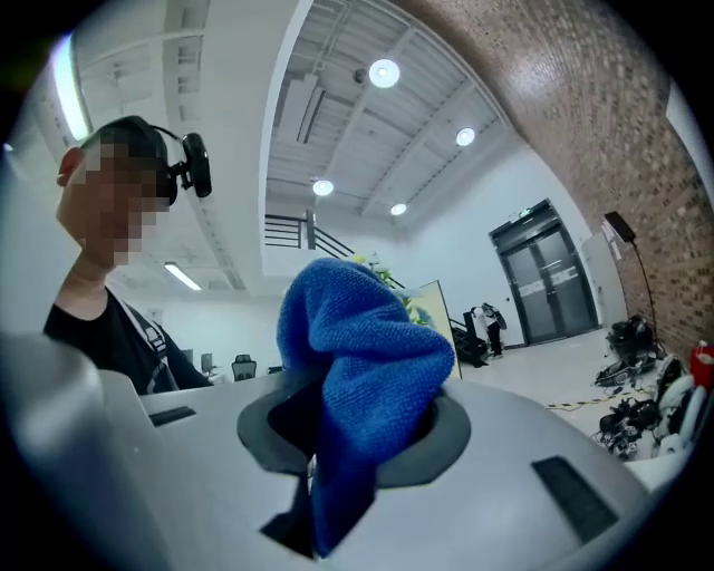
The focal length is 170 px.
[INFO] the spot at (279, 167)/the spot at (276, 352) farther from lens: The spot at (279, 167)
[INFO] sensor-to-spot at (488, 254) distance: 13 feet
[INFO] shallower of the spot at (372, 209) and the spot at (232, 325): The spot at (232, 325)
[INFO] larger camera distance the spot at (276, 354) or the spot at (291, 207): The spot at (291, 207)
